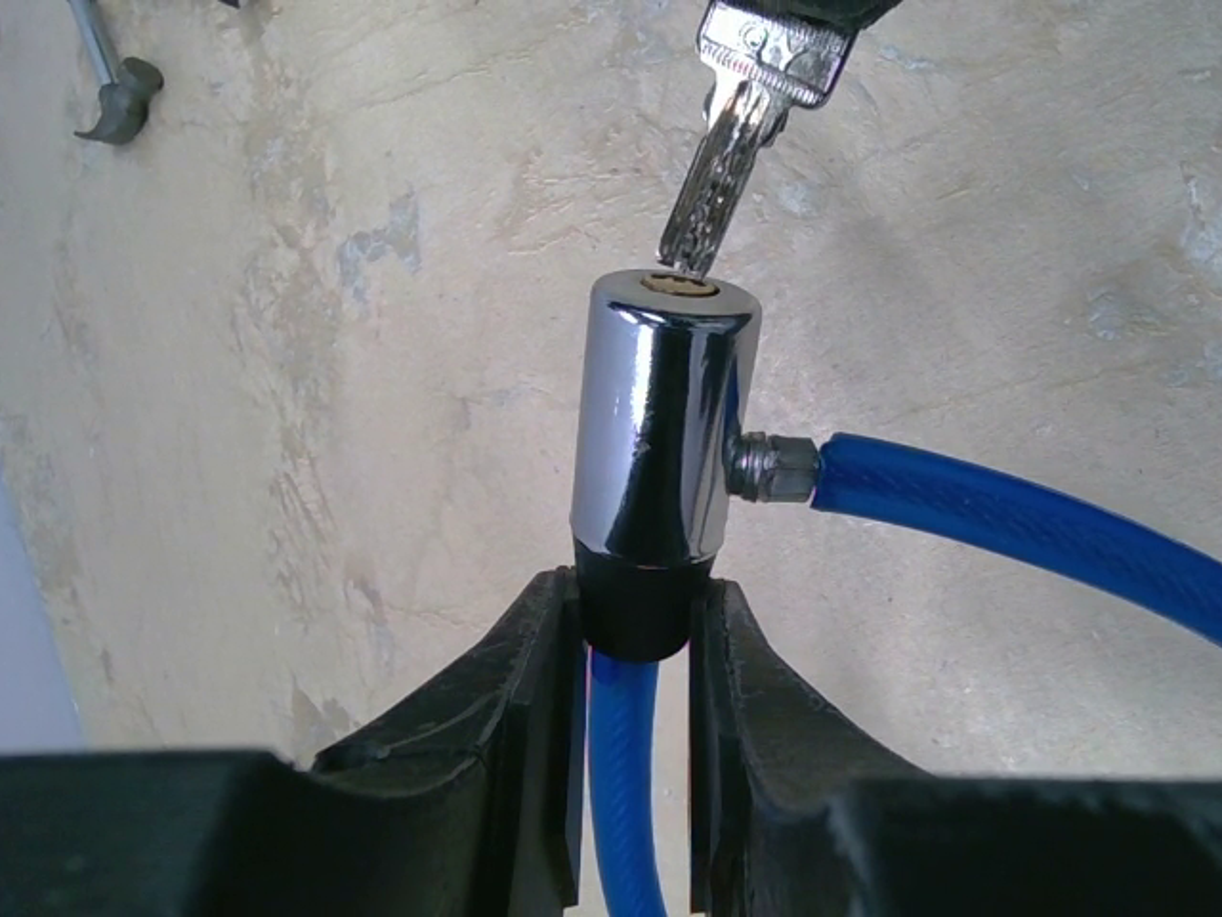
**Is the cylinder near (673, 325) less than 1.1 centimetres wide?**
No

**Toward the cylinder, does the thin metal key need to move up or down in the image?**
Down

